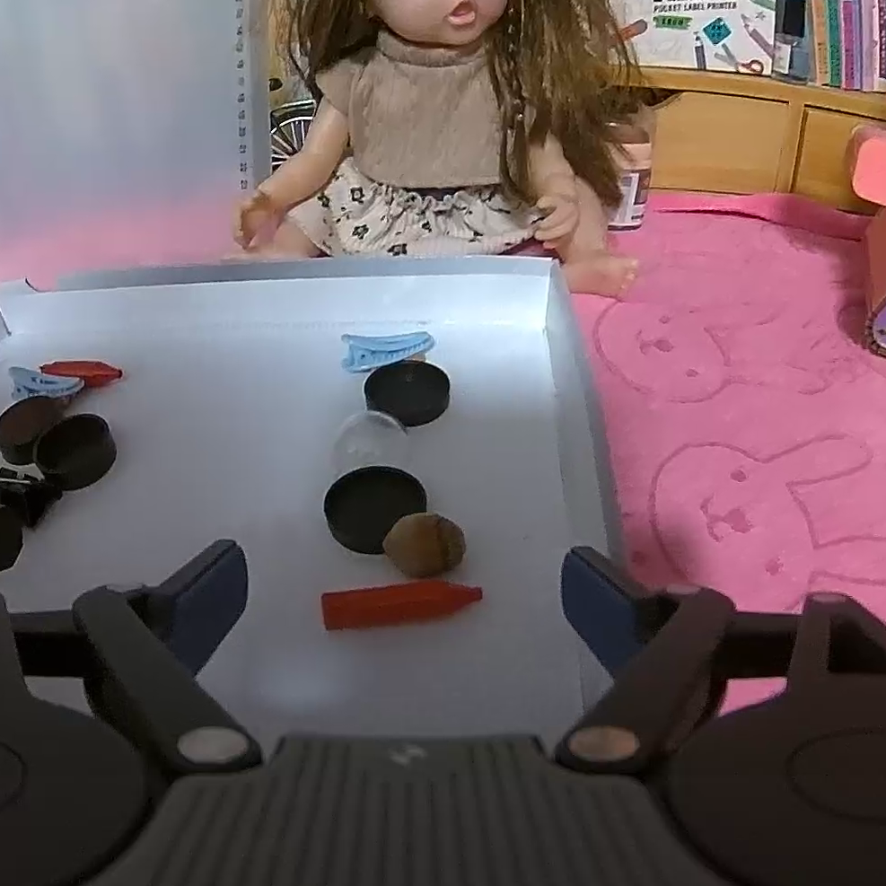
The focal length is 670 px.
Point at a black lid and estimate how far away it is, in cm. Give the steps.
Position in the image: (406, 395)
Edges: (364, 393), (450, 393)
Apparent size = 450 - 364 = 86 px
Actual size: about 3.4 cm
Depth = focal length * actual size / apparent size = 670 * 3.4 / 86 = 26.5 cm
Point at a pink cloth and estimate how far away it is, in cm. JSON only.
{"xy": [821, 468], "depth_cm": 22.4}
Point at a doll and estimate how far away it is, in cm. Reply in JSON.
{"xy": [444, 118], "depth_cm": 32.8}
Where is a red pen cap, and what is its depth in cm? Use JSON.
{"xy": [401, 607], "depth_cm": 18.4}
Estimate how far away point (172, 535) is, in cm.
21.6
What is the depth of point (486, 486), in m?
0.228
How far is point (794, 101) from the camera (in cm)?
36.0
